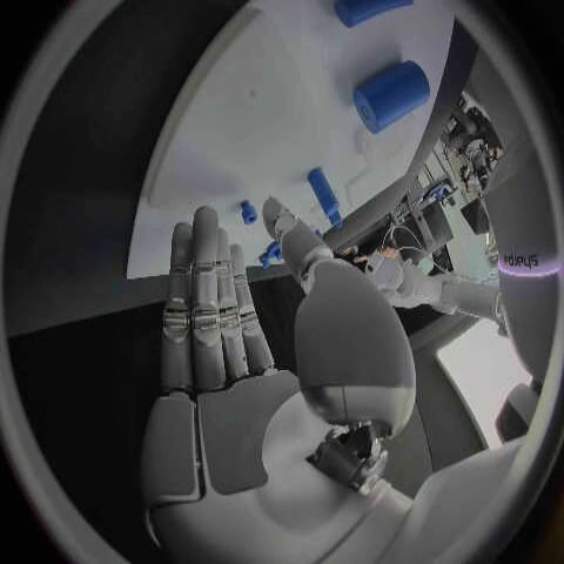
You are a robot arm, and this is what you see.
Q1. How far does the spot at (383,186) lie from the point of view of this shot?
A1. 11.2 in

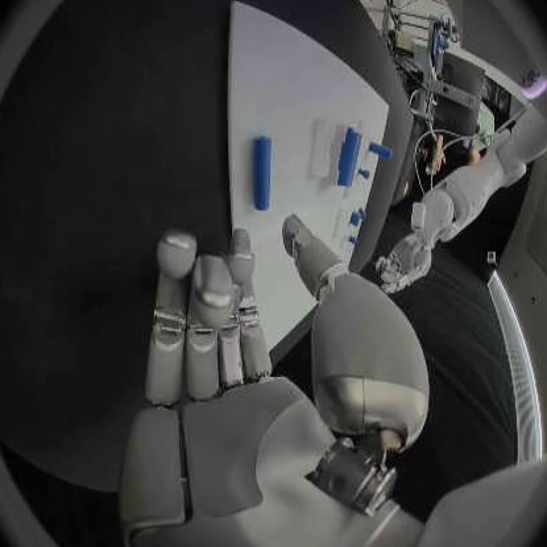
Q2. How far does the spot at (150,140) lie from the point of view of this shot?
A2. 3.3 in

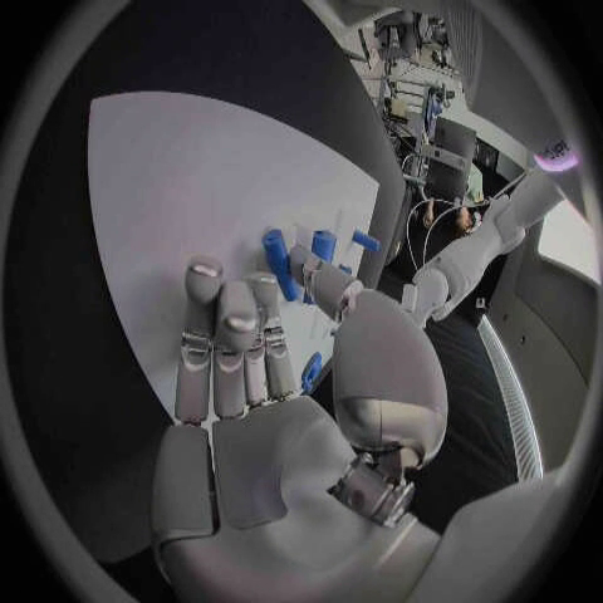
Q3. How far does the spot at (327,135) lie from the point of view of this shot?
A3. 5.1 in

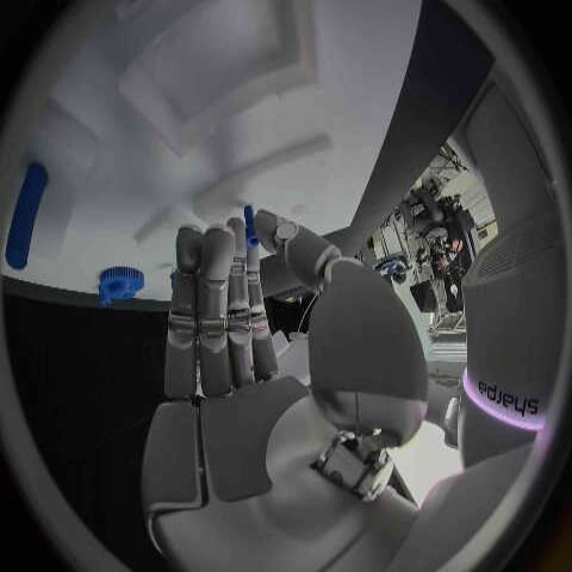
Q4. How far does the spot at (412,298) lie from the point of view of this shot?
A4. 102.0 in

